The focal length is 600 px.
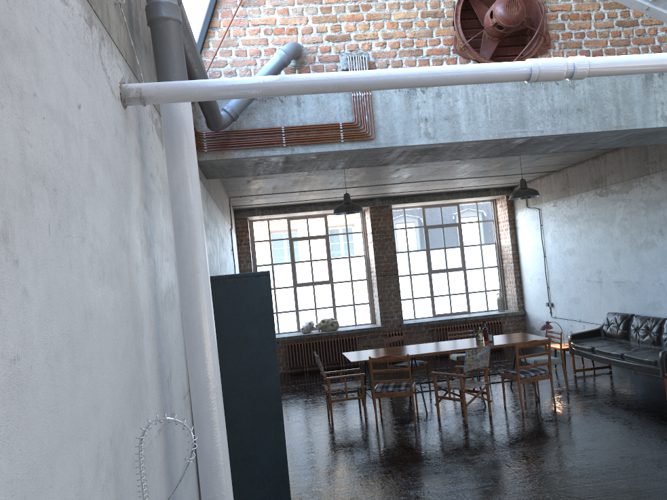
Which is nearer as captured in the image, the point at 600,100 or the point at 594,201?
the point at 600,100

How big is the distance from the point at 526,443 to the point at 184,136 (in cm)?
587

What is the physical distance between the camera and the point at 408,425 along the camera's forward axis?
331 inches

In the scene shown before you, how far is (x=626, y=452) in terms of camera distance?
21.1 feet

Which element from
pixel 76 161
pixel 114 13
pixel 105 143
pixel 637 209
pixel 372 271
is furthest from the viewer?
pixel 372 271

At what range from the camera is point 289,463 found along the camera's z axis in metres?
7.21

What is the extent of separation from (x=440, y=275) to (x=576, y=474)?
9.59 meters

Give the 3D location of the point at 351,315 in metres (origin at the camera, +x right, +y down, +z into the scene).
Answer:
(0.44, 1.65, 15.10)

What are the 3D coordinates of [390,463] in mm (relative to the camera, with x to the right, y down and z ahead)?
(649, 2427, 6851)

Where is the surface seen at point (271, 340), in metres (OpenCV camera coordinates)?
(-0.54, 0.79, 5.29)

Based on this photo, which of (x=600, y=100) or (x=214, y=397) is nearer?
(x=214, y=397)

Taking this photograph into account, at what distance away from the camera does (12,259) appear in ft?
4.34

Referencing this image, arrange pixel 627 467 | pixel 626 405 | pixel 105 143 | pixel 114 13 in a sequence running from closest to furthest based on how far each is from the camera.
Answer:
1. pixel 105 143
2. pixel 114 13
3. pixel 627 467
4. pixel 626 405

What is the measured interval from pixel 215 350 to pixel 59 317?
1353 millimetres

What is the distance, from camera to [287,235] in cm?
1501

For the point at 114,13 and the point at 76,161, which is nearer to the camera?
the point at 76,161

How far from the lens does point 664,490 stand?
17.7 feet

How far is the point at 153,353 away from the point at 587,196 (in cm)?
1052

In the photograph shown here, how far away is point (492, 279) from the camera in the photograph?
613 inches

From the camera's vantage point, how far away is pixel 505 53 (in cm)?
662

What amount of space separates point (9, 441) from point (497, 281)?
15163mm

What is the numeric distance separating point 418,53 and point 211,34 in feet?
6.94

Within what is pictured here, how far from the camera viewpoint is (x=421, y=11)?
625 centimetres
